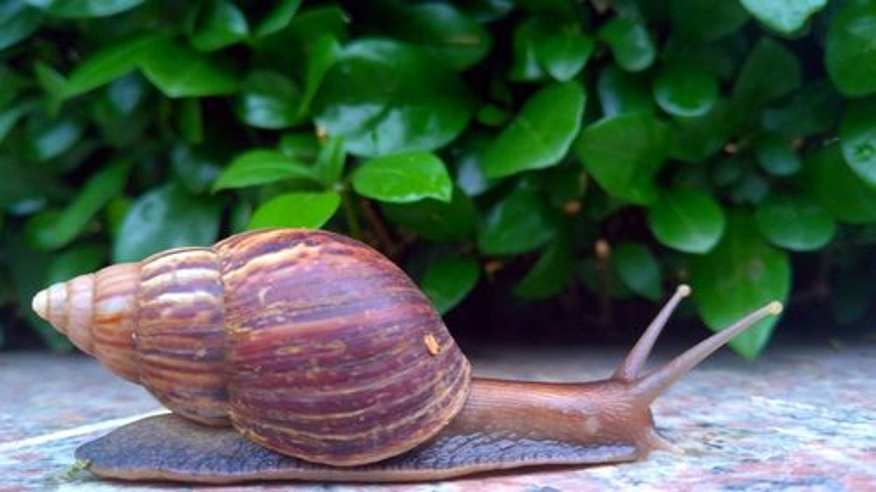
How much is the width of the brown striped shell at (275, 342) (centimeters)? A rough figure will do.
Roughly 4 cm
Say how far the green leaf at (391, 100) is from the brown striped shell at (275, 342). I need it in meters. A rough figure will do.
Roughly 0.09 m
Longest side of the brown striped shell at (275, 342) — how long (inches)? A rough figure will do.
Roughly 3 in
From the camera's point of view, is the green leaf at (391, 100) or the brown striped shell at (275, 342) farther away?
The green leaf
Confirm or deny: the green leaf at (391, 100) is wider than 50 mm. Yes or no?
No
